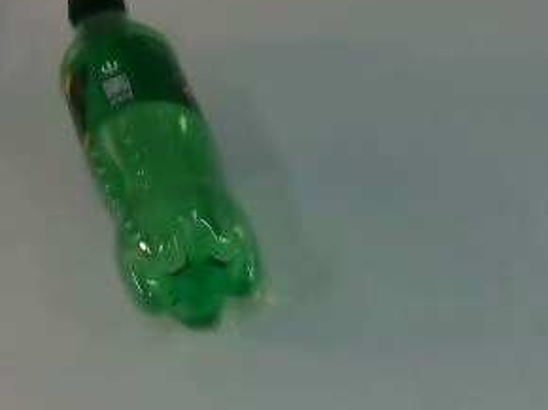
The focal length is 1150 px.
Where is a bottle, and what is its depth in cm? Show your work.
Pixel: (184, 242)
Opposite edges: (94, 175), (207, 127)
Apparent size = √((207 − 94)² + (175 − 127)²) = 123 px
Real size ≈ 5.7 cm
Distance from the camera = focal length × real size ÷ apparent size = 1150 × 5.7 ÷ 123 = 53.3 cm
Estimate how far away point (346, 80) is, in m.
0.645
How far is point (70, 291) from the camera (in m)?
0.547
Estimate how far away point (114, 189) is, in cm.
53.0
